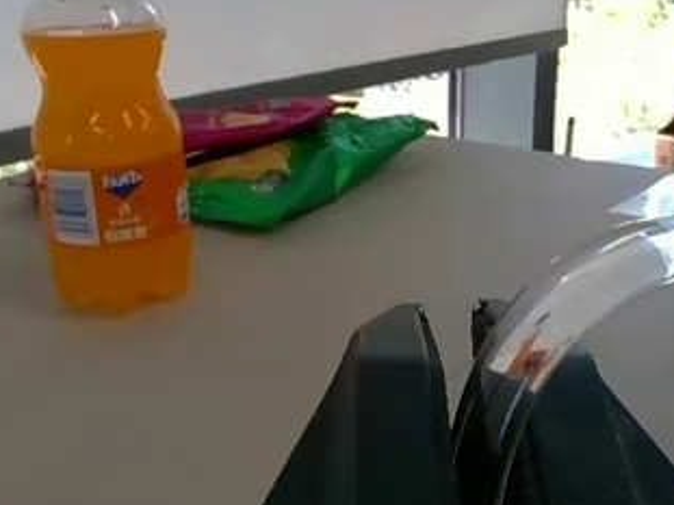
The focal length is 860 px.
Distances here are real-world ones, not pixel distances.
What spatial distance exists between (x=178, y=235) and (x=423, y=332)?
12.12 inches

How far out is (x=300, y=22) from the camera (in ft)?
3.144

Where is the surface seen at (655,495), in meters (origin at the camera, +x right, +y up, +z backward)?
(0.025, -0.019, -0.066)

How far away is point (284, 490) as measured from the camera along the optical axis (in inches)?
2.73

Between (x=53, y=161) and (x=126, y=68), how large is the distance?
1.92 inches

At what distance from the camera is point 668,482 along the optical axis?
6.7 cm

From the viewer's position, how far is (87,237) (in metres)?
0.359

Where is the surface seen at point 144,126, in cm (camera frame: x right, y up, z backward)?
(-8.0, 5.2, -35.8)

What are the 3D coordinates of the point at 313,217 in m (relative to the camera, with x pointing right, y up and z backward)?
(-0.013, 0.020, -0.503)

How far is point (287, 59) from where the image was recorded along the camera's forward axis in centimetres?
95.5

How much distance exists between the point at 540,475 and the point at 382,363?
17 millimetres

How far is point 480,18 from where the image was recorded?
3.958 feet

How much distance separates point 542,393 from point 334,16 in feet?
3.182

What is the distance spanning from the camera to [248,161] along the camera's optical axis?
0.506 meters

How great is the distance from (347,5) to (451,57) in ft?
0.667

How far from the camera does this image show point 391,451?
0.220ft

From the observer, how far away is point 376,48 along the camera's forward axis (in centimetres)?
106.4
